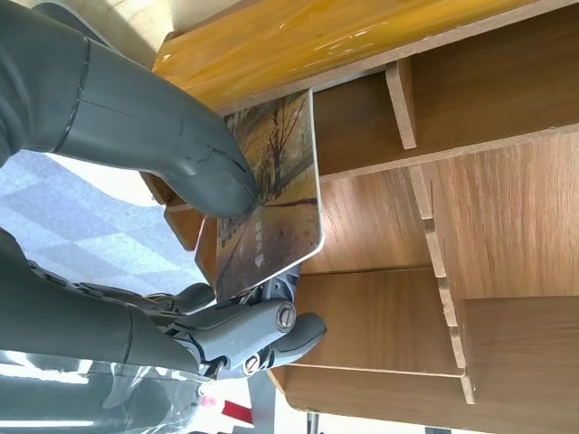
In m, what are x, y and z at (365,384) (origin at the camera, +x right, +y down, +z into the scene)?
(0.048, 0.109, 0.255)

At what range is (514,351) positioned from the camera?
0.747 feet

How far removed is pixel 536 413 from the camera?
0.687 ft

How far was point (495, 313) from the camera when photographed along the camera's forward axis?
242 mm

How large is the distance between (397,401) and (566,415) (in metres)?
0.08

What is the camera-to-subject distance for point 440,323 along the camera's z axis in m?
0.23

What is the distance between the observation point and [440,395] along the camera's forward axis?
0.765ft

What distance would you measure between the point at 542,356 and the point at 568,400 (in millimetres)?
22

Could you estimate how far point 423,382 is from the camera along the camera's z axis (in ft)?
0.79

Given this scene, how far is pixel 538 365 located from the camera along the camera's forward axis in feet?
0.72

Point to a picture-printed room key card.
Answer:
[272,199]

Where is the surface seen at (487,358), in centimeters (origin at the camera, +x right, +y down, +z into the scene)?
(11.3, 8.1, 23.1)

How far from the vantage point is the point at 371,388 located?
9.94 inches
